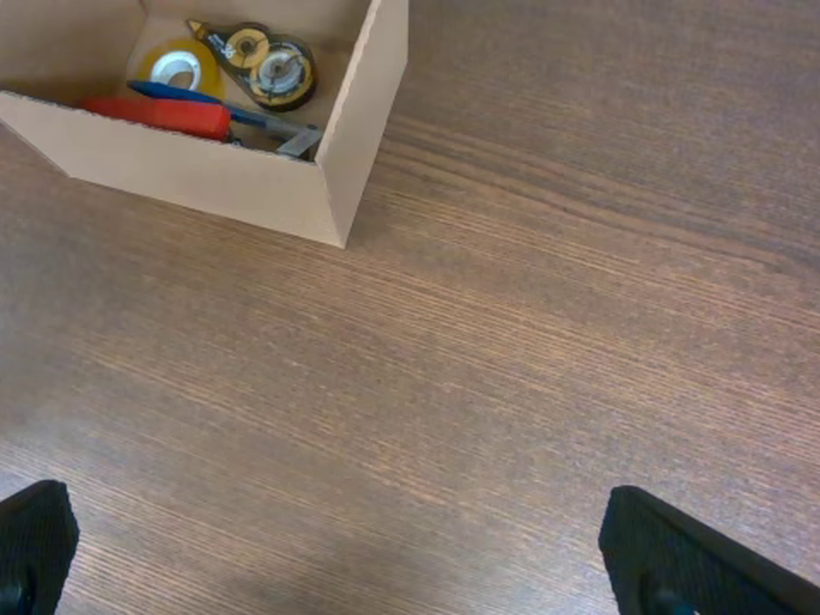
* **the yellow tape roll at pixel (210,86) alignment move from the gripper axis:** Left: 8.6cm and up: 5.2cm
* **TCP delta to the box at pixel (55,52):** Left: 16.8cm, up: 7.3cm and forward: 28.0cm
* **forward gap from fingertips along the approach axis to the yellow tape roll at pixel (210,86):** 31.2cm
